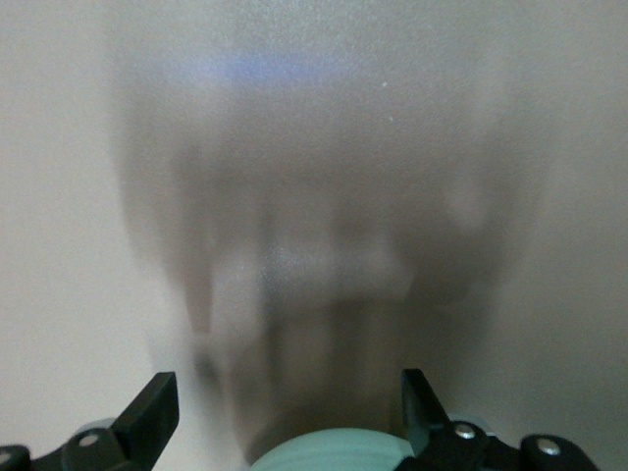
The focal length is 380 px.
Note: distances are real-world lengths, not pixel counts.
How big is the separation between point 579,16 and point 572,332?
0.398 ft

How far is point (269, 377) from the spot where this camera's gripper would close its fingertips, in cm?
1.8

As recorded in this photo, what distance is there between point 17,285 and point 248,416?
0.120 m

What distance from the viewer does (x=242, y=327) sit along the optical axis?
0.166 metres

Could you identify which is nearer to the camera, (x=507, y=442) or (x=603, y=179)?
(x=603, y=179)

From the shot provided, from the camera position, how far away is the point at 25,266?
0.159 meters

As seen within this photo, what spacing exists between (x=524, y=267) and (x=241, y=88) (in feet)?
0.417

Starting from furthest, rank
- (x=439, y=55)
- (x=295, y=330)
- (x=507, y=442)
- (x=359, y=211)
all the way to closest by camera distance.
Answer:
(x=507, y=442) → (x=295, y=330) → (x=359, y=211) → (x=439, y=55)

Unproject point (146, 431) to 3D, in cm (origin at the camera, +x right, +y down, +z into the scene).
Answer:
(-5.5, 6.2, 12.1)

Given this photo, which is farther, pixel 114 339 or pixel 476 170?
pixel 114 339

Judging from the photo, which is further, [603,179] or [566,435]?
[566,435]

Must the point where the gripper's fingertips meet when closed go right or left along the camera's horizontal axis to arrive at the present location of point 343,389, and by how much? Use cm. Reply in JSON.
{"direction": "right", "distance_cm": 2.4}

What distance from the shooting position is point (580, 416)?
0.586 feet

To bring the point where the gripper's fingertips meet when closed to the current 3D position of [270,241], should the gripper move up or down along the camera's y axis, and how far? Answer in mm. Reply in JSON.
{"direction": "up", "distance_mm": 58}

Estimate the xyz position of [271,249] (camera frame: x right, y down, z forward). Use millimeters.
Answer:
(-18, 5, 152)

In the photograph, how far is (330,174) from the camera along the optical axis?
0.139 m

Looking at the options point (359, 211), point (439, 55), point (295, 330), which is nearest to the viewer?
point (439, 55)

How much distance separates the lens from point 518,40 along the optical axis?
0.395 feet

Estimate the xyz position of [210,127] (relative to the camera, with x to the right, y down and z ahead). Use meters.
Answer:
(-0.038, -0.039, 0.134)

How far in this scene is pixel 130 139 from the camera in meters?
0.137

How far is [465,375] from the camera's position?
17.2 centimetres

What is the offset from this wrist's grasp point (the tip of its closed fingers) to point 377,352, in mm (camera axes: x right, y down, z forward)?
(38, -8, 5)

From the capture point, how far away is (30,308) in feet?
0.549

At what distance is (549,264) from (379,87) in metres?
0.097

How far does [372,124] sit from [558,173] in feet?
0.230

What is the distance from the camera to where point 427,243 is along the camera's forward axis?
5.82 inches

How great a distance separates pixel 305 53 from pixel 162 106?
0.053 m
